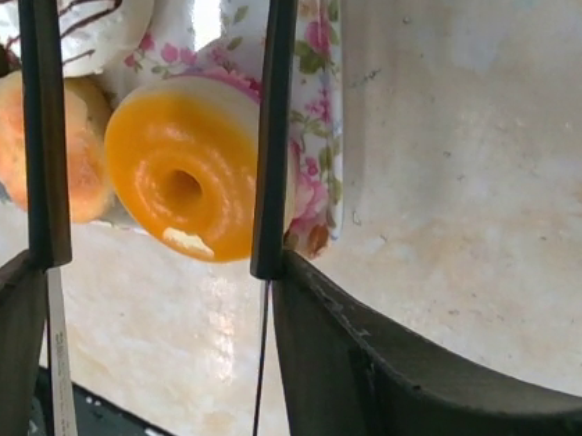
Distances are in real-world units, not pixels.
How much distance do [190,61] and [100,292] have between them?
14.8cm

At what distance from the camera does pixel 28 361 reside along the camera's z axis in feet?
0.382

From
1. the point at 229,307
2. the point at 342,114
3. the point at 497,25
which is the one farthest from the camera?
the point at 229,307

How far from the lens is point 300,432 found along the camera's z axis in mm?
120

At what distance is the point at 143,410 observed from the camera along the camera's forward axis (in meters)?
0.343

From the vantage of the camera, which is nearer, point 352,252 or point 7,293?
point 7,293

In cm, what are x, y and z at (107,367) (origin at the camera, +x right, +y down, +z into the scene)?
(-10.5, 8.6, 33.6)

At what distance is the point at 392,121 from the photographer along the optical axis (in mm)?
198

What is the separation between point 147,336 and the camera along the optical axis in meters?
0.306

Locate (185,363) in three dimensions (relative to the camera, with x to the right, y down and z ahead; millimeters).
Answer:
(-54, 73, 305)

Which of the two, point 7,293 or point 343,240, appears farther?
point 343,240

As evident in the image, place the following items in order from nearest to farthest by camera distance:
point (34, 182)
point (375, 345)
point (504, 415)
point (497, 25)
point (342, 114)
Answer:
point (504, 415) → point (375, 345) → point (34, 182) → point (497, 25) → point (342, 114)

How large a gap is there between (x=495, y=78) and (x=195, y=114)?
8.6 cm

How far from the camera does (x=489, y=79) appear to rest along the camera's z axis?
0.593 ft

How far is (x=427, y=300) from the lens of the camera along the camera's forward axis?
0.750 feet

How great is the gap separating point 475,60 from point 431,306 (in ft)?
0.298

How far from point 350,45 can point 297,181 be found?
0.051 m

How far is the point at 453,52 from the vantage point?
18.0 centimetres

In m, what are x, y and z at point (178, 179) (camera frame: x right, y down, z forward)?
(-0.038, -0.013, 0.199)

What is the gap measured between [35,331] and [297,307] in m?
0.055

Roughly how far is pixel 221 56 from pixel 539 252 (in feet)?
0.390

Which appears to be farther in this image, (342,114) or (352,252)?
(352,252)

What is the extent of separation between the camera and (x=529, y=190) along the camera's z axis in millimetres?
194
